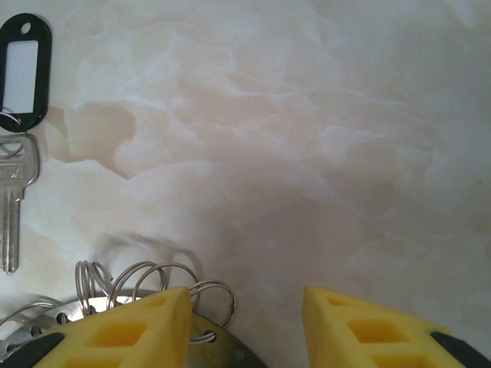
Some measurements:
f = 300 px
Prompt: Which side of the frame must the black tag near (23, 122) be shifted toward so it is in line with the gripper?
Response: Right.

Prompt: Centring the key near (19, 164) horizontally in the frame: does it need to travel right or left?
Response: Right.

